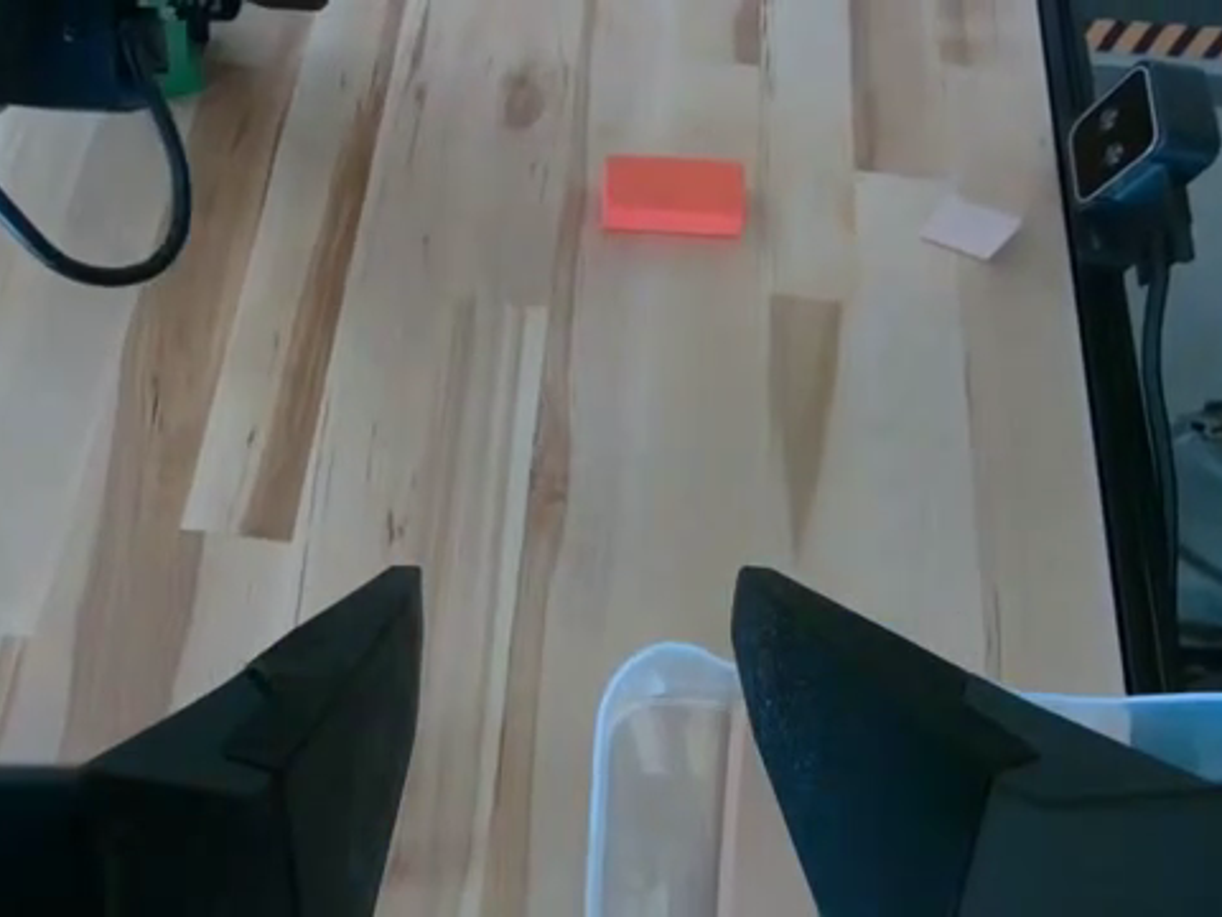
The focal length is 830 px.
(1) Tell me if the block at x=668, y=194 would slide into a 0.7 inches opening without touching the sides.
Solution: no
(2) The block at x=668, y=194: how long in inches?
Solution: 2.4
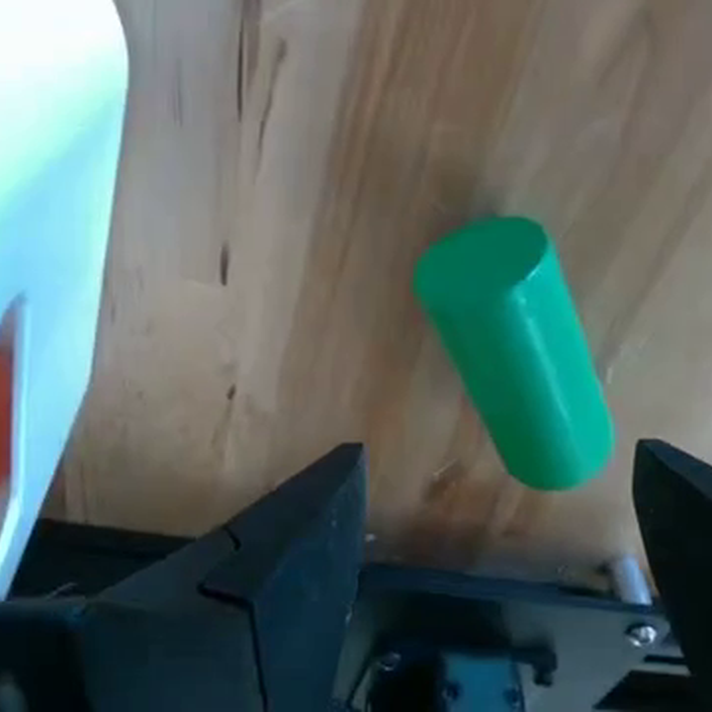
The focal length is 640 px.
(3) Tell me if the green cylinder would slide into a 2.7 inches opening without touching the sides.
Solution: yes
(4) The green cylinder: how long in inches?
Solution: 2.7
